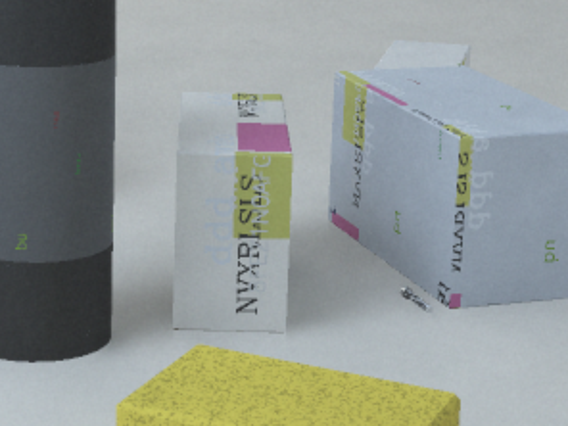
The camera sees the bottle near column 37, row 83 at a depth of 65.4 cm.
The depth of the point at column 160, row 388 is 58.7 cm.
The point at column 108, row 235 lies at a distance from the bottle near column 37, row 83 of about 7.2 cm.
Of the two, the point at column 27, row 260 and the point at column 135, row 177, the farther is the point at column 135, row 177.
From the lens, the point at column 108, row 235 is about 69.4 cm away.
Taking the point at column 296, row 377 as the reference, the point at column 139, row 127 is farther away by 44.5 cm.
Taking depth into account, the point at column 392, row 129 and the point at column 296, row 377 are 22.6 cm apart.
